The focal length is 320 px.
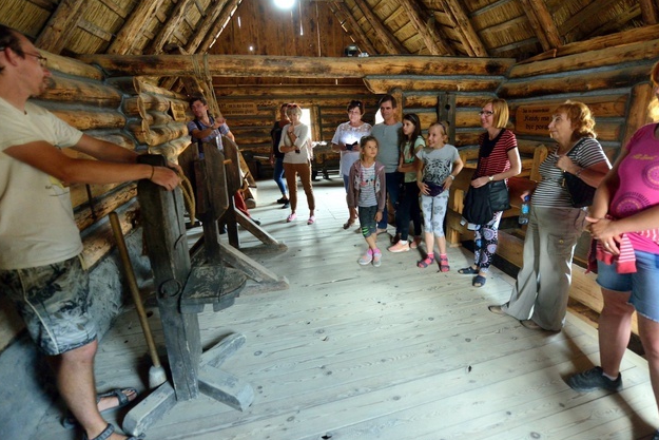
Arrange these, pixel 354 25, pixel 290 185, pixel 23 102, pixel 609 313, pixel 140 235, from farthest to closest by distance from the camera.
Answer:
pixel 354 25, pixel 290 185, pixel 140 235, pixel 609 313, pixel 23 102

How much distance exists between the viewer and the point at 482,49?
6158 mm

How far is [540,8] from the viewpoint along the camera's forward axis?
180 inches

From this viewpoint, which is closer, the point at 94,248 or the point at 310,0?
the point at 94,248

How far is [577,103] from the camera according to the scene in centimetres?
221

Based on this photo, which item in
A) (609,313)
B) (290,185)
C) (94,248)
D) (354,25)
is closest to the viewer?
(609,313)

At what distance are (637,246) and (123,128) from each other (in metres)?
6.01

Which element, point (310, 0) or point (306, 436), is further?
point (310, 0)

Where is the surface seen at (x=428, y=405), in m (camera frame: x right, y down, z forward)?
(0.67, 1.24, 2.17)

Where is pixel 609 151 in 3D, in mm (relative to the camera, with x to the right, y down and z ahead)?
(4138, -1014, 4503)

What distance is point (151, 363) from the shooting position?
276 centimetres

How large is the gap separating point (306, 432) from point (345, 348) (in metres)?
0.80

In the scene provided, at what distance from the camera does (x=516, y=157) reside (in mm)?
3044

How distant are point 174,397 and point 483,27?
23.7 ft

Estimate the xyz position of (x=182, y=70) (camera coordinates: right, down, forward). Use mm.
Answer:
(-2355, -2435, 5300)

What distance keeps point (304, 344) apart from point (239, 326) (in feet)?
2.29

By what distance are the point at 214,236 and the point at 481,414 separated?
2791 millimetres

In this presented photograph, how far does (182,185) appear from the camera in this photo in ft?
7.40

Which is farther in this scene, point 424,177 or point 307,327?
point 424,177

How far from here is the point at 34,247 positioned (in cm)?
169

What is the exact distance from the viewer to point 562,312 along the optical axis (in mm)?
2657

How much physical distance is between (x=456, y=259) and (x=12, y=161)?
4.28m

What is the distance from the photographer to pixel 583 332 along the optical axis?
274 centimetres
